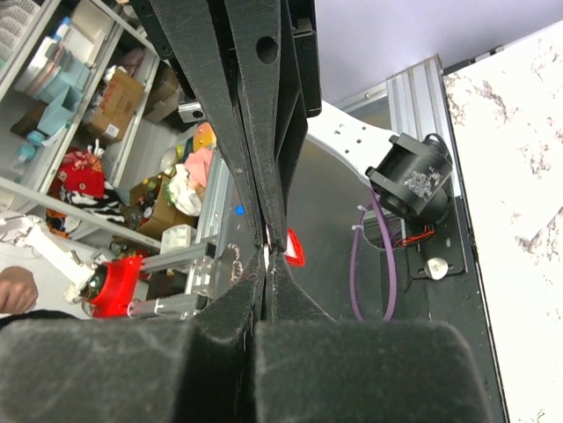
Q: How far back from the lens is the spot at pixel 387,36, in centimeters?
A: 57.7 cm
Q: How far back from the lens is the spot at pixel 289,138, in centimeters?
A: 17.4 cm
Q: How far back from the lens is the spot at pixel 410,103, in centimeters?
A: 59.8 cm
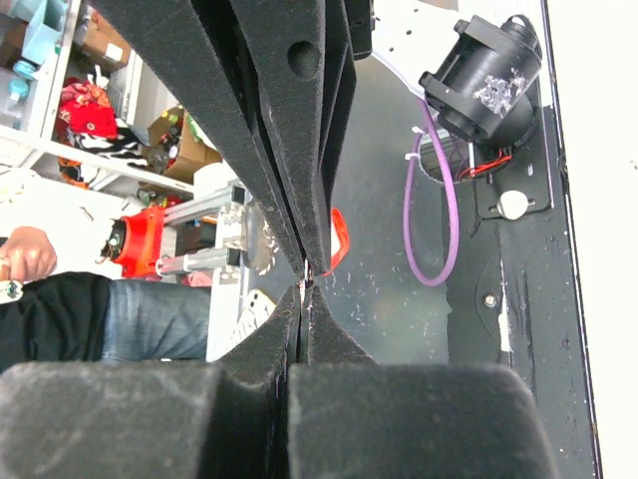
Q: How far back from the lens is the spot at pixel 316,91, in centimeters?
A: 9.5 cm
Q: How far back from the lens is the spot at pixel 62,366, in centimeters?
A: 3.4 cm
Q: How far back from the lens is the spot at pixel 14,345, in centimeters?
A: 87.7 cm
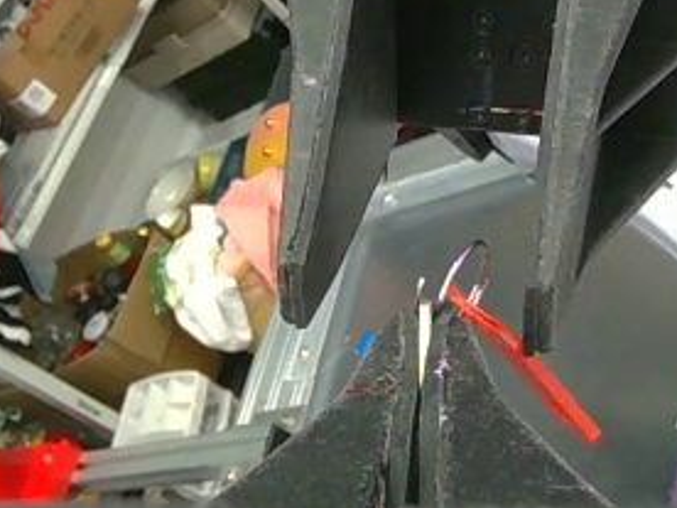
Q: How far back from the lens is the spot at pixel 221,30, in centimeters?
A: 261.6 cm
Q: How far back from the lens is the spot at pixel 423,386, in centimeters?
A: 11.4 cm
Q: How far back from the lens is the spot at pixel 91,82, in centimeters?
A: 226.6 cm
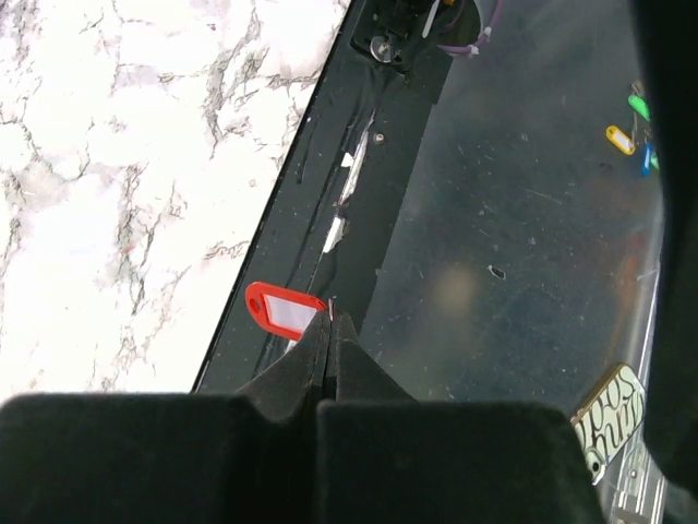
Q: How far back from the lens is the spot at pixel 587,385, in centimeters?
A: 51.5 cm
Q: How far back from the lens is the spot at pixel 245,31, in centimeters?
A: 40.9 cm
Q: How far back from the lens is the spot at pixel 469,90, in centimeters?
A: 49.4 cm
